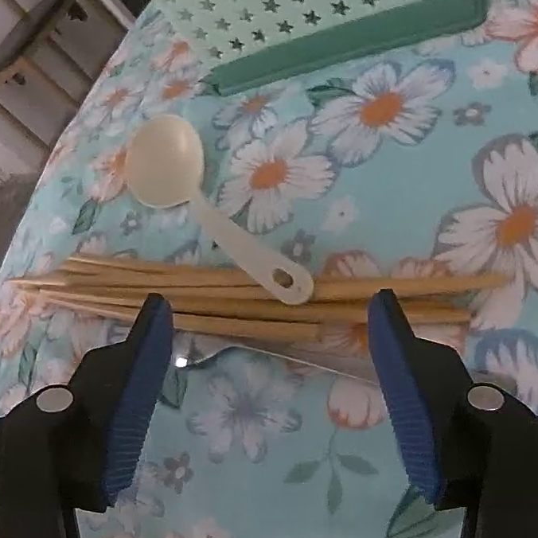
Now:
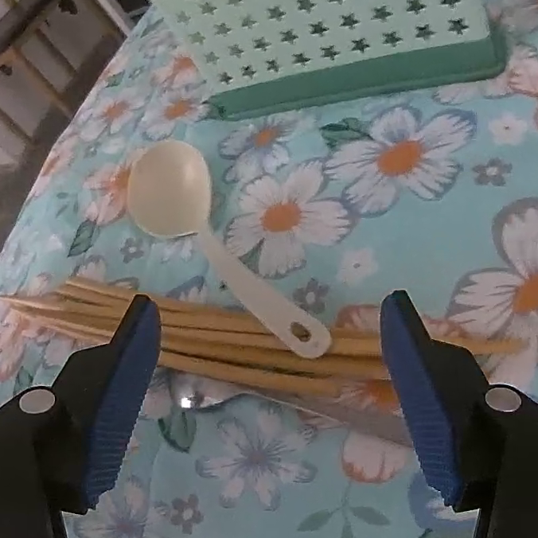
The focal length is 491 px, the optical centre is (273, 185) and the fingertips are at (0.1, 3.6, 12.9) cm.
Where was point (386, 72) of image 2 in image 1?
[368, 33]
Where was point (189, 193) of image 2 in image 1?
[182, 162]
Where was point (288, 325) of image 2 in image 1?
[272, 272]
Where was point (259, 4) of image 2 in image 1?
out of view
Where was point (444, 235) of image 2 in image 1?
[425, 177]
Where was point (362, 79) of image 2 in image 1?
[346, 43]
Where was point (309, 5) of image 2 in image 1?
out of view
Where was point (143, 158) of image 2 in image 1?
[139, 134]
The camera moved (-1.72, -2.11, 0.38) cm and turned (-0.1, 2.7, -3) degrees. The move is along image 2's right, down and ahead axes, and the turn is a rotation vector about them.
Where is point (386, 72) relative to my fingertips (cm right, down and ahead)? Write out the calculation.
Match in image 1: (368, 33)
Lens distortion: small
With the camera's turn undone = (368, 33) rotated by (0.1, -2.7, 3) degrees = (352, 38)
Parallax in x = 352 - 386 = -34 px
Pixels from centre = 352 - 273 = 79 px
Depth = (focal length * move right - pixels from centre * move ahead) / parallax = (491 * (-1.72) - 79 * 0.38) / (-34) = (-844.52 - 30.02) / (-34) = -874.54 / (-34) = 25.7 cm
Right of the camera ~ 6.1 cm
Down from the camera ~ -6.1 cm
Offset = (right, down, depth) - fingertips = (6.1, -6.1, 25.7) - (0.1, 3.6, 12.9) = (6.0, -9.7, 12.8) cm
Would closing now pinch that exact spot? no
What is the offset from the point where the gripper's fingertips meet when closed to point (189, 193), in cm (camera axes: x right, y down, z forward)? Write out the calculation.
Match in image 1: (182, 162)
Lens distortion: small
With the camera's turn undone = (182, 162) rotated by (0.1, -2.7, 3) degrees = (159, 156)
Parallax in y = 156 - 193 = -37 px
Pixels from centre = 156 - 185 = -29 px
Depth = (focal length * move down - pixels from centre * move ahead) / parallax = (491 * (-2.11) - (-29) * 0.38) / (-37) = (-1036.01 - (-11.02)) / (-37) = -1024.99 / (-37) = 27.7 cm
Right of the camera = (x - centre x) * depth / focal length = (189 - 273) * 27.7 / 491 = -4.7 cm
Down from the camera = (y - centre y) * depth / focal length = (193 - 185) * 27.7 / 491 = 0.5 cm
Offset = (right, down, depth) - fingertips = (-4.7, 0.5, 27.7) - (0.1, 3.6, 12.9) = (-4.8, -3.1, 14.8) cm
Would closing now pinch that exact spot? no
